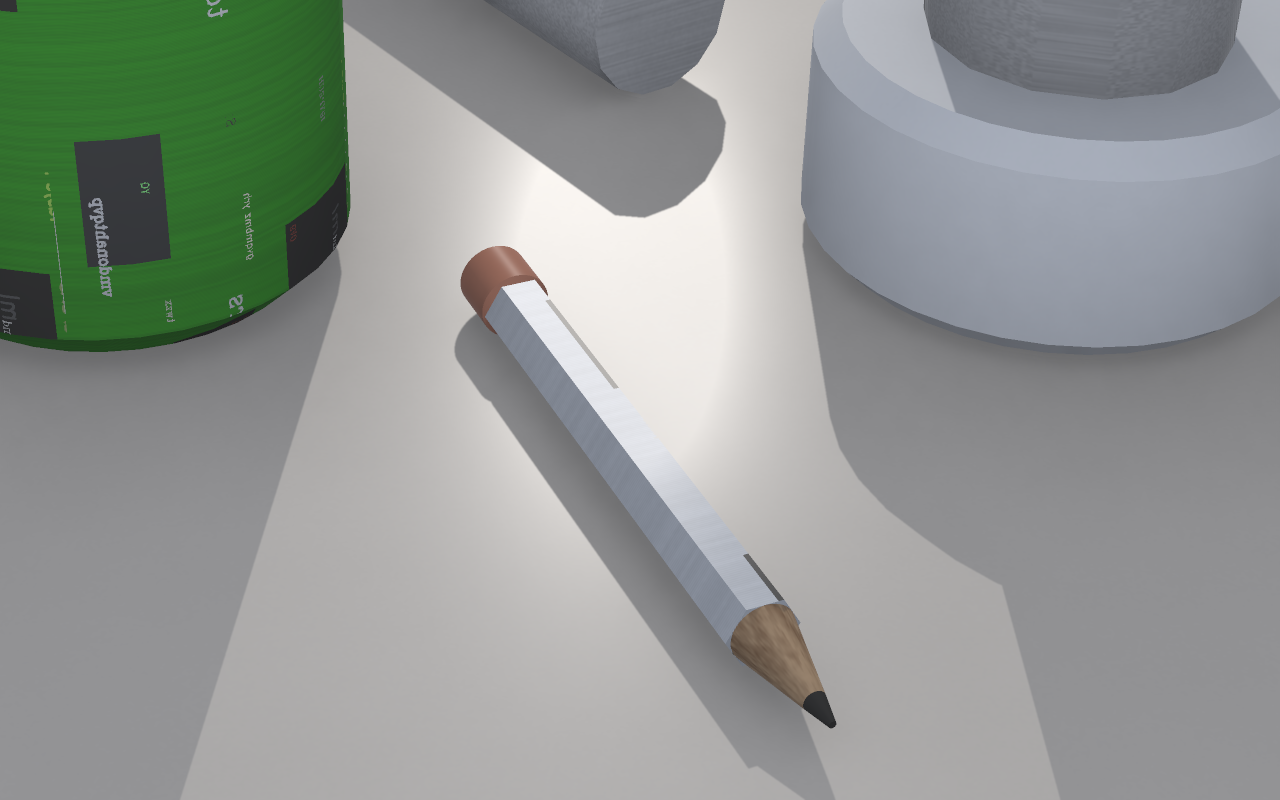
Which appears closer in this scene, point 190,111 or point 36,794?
point 36,794

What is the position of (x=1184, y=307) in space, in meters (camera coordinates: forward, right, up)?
(0.357, 0.077, 0.013)

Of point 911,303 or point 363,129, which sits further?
point 363,129

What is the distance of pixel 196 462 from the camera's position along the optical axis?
33.6 cm

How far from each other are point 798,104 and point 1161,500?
0.378ft

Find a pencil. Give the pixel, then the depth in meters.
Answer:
(645,477), 0.321 meters

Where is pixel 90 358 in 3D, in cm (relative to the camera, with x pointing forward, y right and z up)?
(35.5, -7.7, 0.6)

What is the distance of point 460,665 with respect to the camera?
305mm

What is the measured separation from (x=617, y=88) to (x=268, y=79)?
3.63 inches

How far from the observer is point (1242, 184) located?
1.145 ft

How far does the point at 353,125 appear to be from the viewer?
412 millimetres

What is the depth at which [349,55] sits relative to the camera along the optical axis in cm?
43.2

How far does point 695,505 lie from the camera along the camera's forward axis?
0.32 metres

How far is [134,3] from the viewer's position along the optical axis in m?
0.32

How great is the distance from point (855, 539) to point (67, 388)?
4.36 inches

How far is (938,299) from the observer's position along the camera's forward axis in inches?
14.22

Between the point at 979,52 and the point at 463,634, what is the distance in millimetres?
115

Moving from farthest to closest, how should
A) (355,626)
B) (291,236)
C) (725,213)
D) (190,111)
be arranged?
1. (725,213)
2. (291,236)
3. (190,111)
4. (355,626)
